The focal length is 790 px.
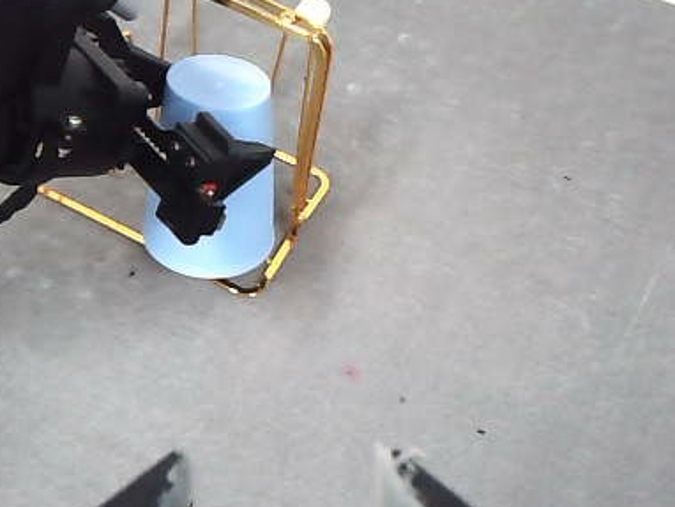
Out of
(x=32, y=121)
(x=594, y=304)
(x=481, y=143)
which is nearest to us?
(x=32, y=121)

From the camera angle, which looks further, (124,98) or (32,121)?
(124,98)

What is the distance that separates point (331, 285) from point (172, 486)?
436mm

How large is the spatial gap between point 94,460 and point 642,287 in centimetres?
40.0

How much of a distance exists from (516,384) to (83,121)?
32.4 cm

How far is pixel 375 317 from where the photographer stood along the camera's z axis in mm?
534

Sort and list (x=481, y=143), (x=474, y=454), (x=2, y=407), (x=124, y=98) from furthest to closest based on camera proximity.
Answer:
(x=481, y=143), (x=474, y=454), (x=2, y=407), (x=124, y=98)

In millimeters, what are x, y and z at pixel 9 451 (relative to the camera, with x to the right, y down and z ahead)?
(-184, 111, 433)

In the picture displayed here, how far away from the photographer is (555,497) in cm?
47.9

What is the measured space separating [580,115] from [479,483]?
0.354 meters

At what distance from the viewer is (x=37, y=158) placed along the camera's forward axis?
32.8 cm

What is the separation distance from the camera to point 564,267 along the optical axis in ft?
1.933

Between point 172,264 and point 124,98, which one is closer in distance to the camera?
point 124,98

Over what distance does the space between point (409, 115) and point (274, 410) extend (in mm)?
289

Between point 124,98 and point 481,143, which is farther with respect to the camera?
point 481,143

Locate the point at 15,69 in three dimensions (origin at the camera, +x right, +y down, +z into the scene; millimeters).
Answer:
(-118, -67, 292)

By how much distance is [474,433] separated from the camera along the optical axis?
0.495m

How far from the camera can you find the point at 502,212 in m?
0.611

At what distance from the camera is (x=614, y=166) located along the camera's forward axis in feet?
2.172

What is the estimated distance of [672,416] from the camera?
0.529 m

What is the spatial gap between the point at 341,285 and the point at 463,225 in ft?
0.369

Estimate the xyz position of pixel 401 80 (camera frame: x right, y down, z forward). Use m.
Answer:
(0.053, -0.144, 0.681)

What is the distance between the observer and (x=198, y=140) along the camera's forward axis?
1.217 ft
